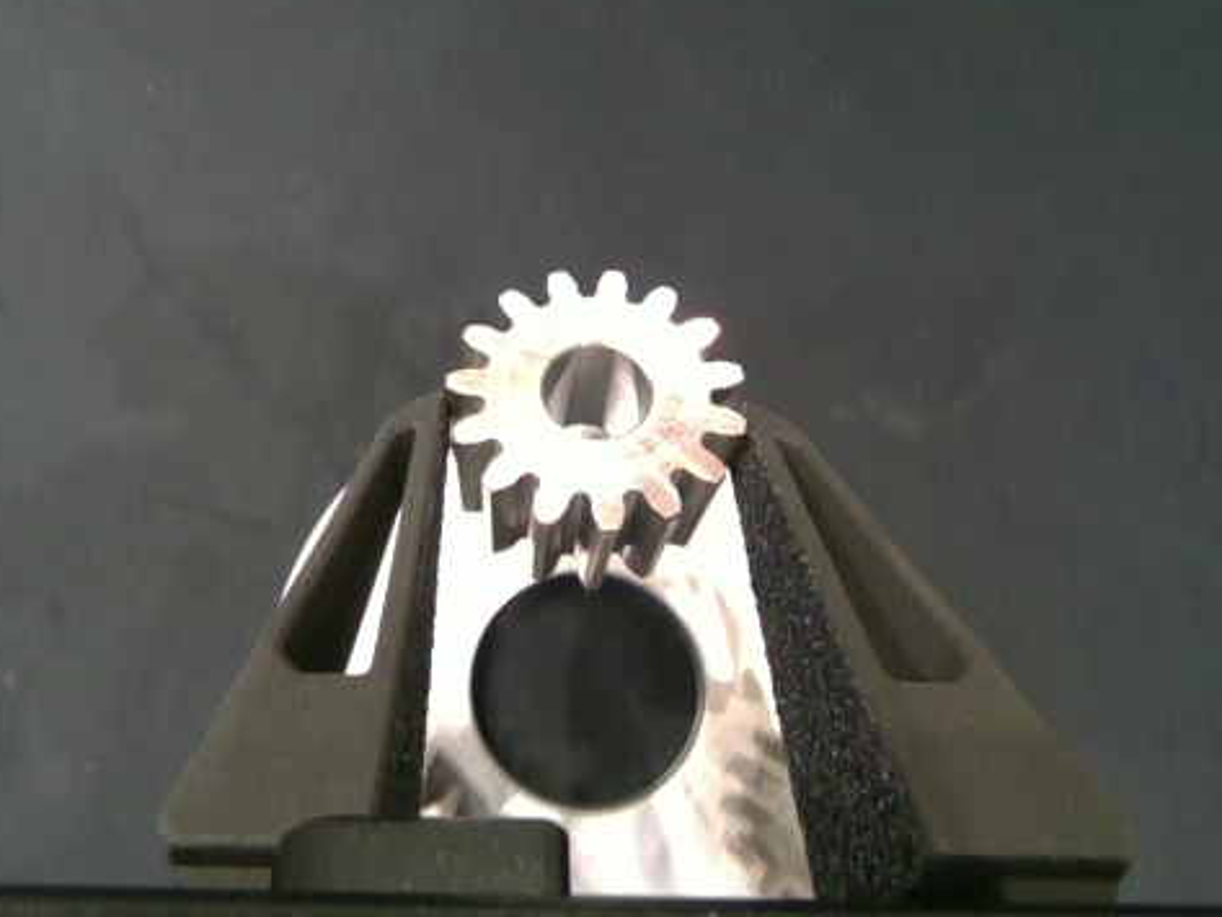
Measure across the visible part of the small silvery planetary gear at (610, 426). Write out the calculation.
True size ≈ 3.8 cm
Opposite edges: (450, 435), (742, 420)
Size in the image = √((742 − 450)² + (435 − 420)²) = 292 px
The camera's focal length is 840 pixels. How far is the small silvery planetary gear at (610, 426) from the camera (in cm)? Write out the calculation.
Depth = focal length × true size ÷ size in the image = 840 × 3.8 ÷ 292 = 10.9 cm
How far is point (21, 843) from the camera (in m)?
0.180
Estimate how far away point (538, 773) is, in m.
0.184
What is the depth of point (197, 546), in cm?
19.5
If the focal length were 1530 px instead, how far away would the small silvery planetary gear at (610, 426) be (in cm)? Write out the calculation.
Depth = focal length × true size ÷ size in the image = 1530 × 3.8 ÷ 292 = 19.9 cm
